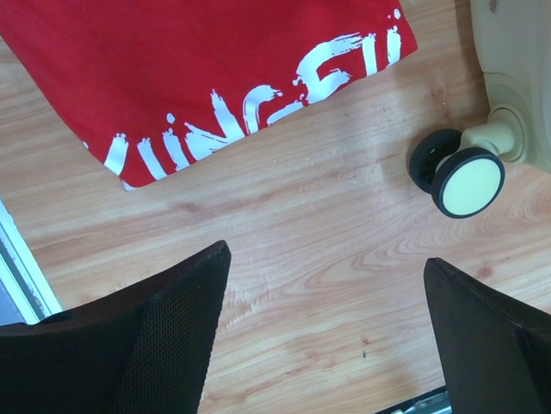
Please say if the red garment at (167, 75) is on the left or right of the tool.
left
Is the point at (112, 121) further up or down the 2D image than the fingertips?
up
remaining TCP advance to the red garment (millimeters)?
130
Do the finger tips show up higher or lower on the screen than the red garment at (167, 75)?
lower
